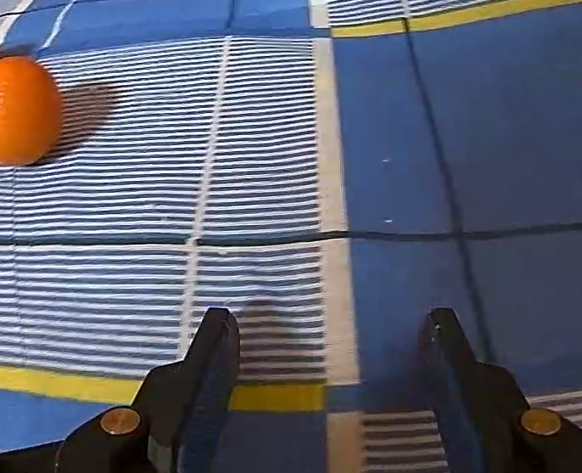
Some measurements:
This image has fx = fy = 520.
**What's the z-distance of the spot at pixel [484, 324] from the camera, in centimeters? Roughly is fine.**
13

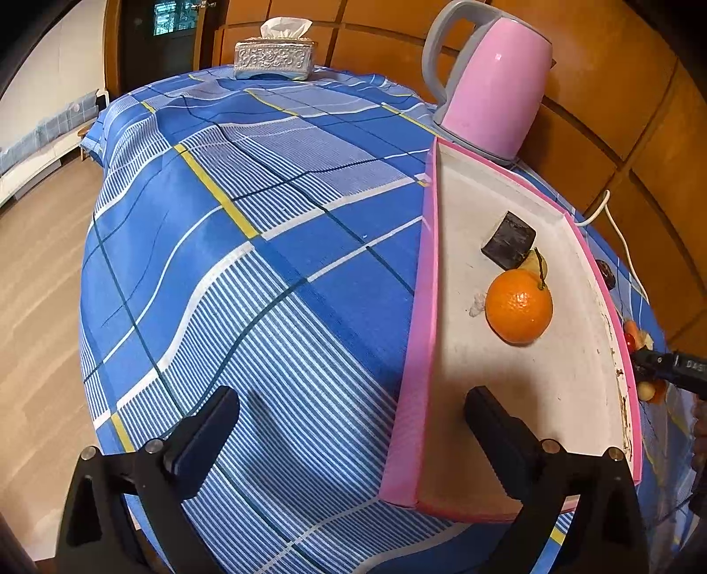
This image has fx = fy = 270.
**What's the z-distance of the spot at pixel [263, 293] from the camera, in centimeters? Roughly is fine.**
12

